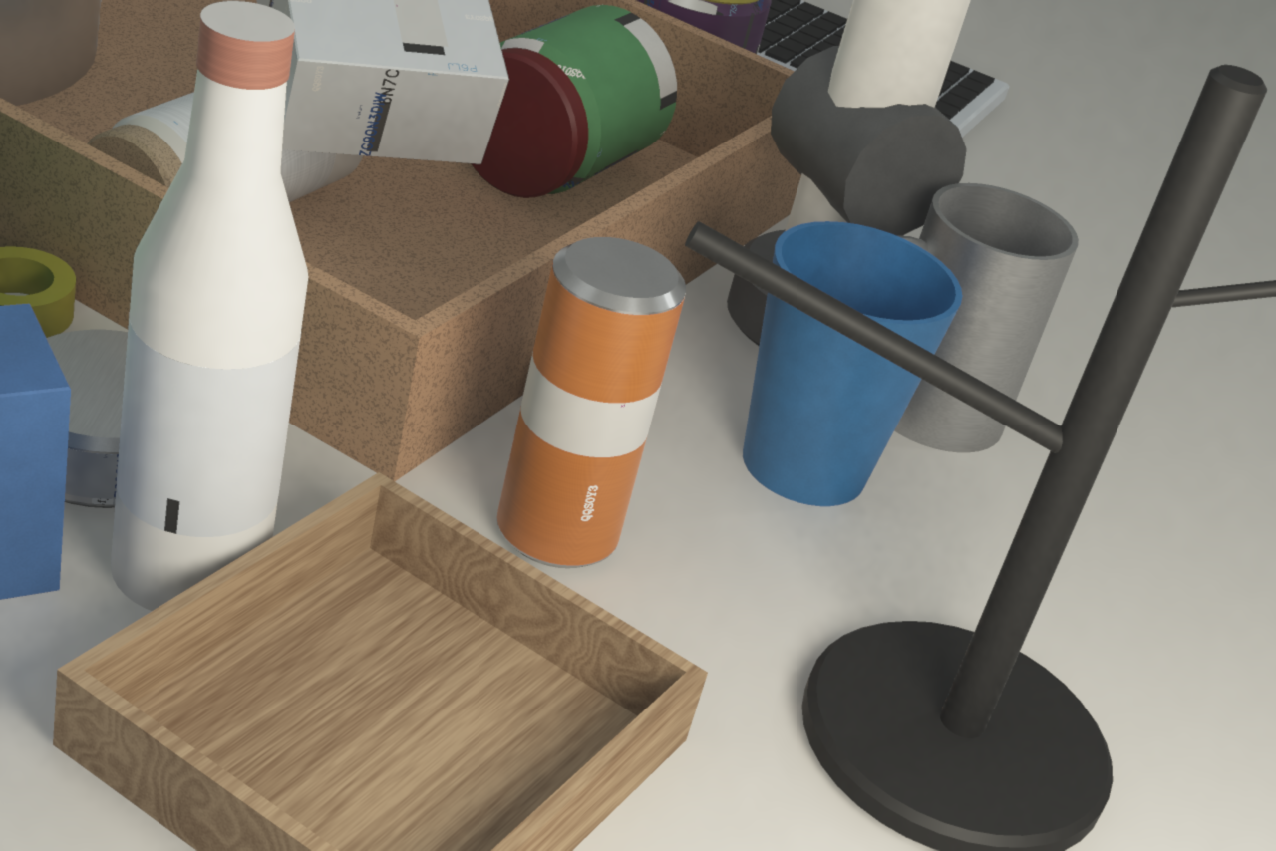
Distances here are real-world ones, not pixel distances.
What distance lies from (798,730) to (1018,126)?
0.670 meters

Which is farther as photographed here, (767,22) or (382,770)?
(767,22)

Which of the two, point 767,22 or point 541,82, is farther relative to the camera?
point 767,22

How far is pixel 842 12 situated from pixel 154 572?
849 mm

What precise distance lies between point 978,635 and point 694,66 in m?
0.500

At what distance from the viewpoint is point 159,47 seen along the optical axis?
1.090m

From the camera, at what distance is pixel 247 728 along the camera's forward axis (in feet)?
2.177

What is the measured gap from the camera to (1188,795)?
74.9cm

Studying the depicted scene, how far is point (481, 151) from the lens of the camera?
943mm

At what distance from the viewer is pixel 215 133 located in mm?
611

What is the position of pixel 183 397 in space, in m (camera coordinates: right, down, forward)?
(-0.158, -0.010, 0.651)

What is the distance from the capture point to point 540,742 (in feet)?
2.263

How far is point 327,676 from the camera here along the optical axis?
69.4 cm

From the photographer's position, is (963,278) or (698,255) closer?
(963,278)

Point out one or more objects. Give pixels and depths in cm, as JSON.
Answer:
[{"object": "tray", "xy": [377, 695], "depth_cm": 69.2}, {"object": "cup", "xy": [829, 377], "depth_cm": 81.0}]

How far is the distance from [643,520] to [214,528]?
208mm

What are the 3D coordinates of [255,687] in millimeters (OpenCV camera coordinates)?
(-139, 95, 681)

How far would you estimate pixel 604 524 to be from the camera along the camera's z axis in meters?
0.769
